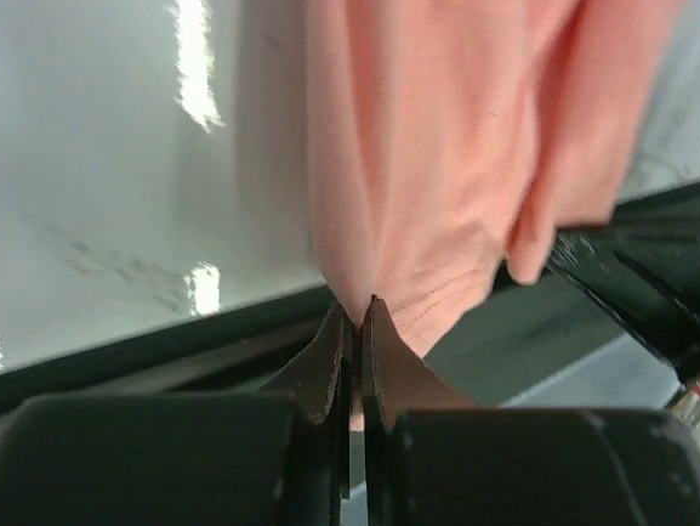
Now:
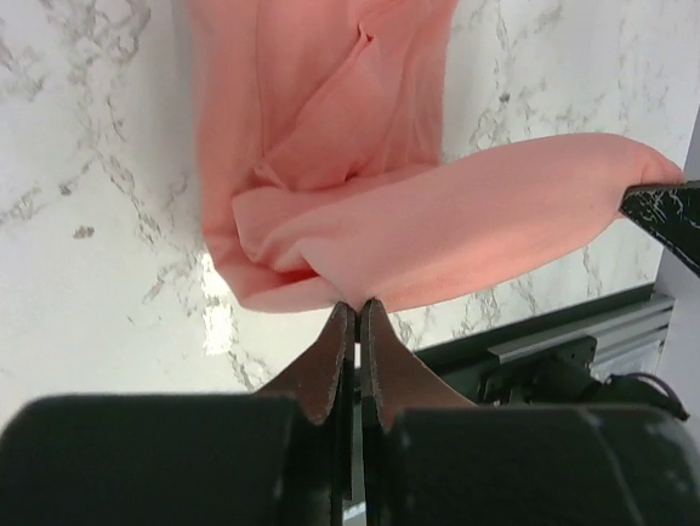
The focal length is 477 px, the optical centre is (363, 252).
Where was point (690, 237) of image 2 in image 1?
moved
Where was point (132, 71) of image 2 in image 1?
out of view
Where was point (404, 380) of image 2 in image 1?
on the gripper
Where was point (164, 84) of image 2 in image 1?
out of view
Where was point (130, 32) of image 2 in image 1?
out of view
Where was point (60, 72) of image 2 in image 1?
out of view
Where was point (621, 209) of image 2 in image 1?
moved
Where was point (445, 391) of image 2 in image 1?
on the gripper
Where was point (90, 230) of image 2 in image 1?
out of view
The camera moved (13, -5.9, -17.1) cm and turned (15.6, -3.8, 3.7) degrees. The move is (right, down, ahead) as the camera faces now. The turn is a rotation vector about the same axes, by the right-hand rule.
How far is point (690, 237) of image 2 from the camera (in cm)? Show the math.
In image 1: it moved, so can't triangulate
Estimated depth ≈ 21.3 cm
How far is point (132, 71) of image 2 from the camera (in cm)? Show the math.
In image 1: out of view, so can't triangulate
Estimated depth ≈ 25.8 cm
